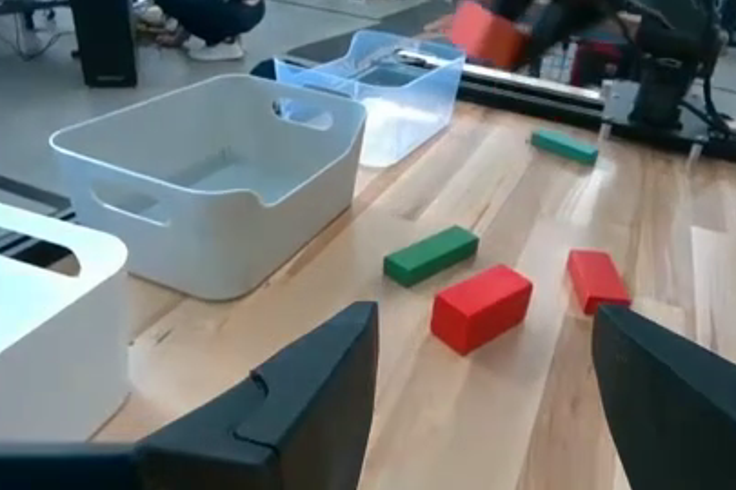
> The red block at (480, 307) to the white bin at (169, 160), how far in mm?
276
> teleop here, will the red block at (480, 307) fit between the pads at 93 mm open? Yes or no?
Yes
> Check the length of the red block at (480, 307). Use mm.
70
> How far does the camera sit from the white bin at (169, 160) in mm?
454
